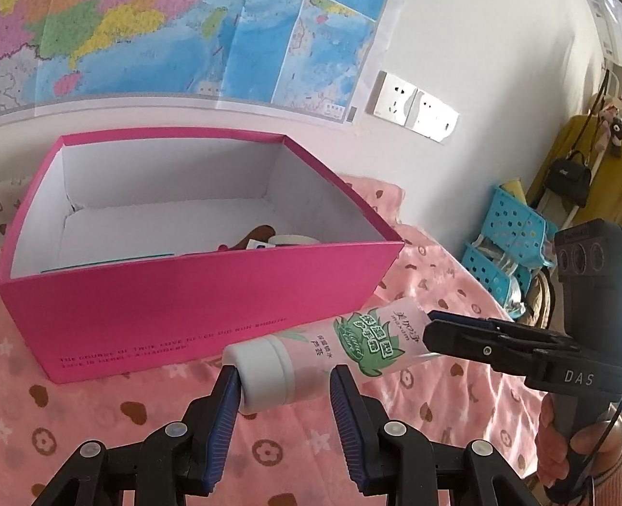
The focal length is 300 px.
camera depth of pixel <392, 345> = 15.2cm
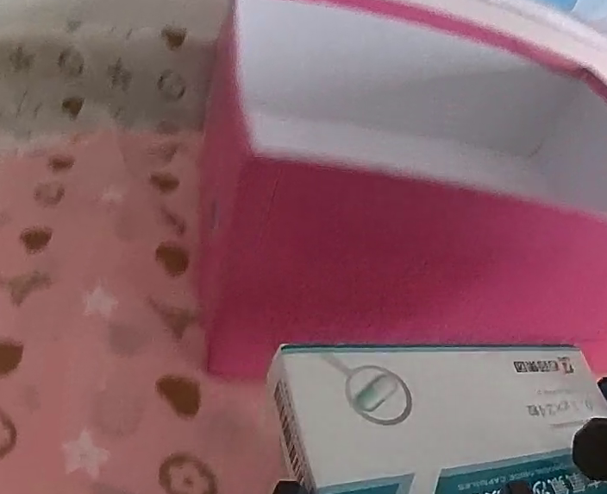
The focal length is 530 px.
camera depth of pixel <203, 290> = 22.9cm
